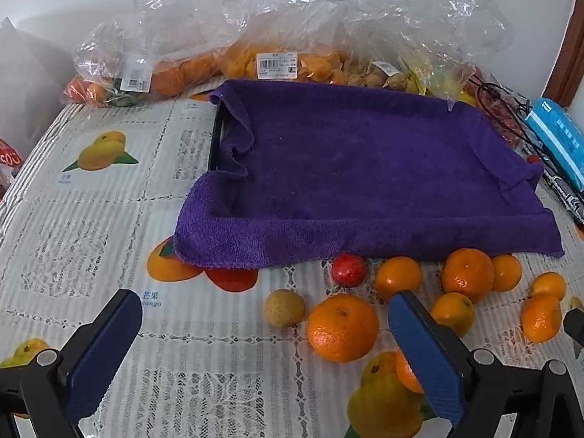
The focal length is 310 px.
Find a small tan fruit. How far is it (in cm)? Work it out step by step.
Location: (284, 308)
Opposite edges: (262, 308), (306, 308)
Size in pixels = 306 - 262 = 44 px
Actual size ≈ 2.7 cm
Depth = focal length · actual size / size in pixels = 310 · 2.7 / 44 = 19.0 cm
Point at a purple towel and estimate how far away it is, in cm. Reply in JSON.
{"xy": [370, 170], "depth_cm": 28.2}
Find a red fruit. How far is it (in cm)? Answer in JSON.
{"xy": [347, 269], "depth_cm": 19.4}
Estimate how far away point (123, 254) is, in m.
0.215
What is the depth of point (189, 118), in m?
0.330
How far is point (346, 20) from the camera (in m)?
0.314
